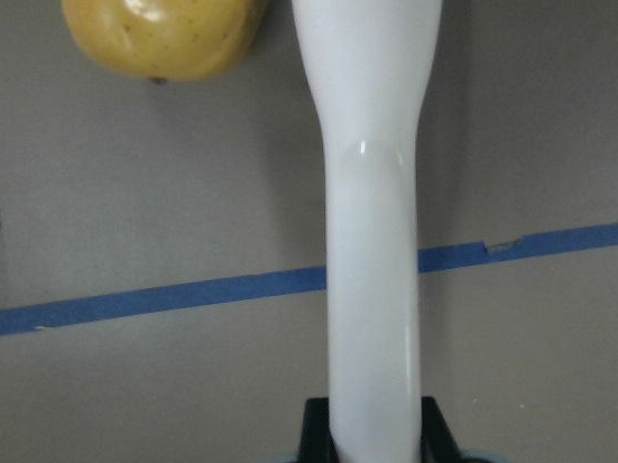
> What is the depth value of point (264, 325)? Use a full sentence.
The depth at point (264, 325) is 20.8 cm.
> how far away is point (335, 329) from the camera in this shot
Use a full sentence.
Point (335, 329) is at a depth of 12.8 cm.
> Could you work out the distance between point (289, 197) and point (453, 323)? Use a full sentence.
The straight-line distance between point (289, 197) and point (453, 323) is 8.8 cm.
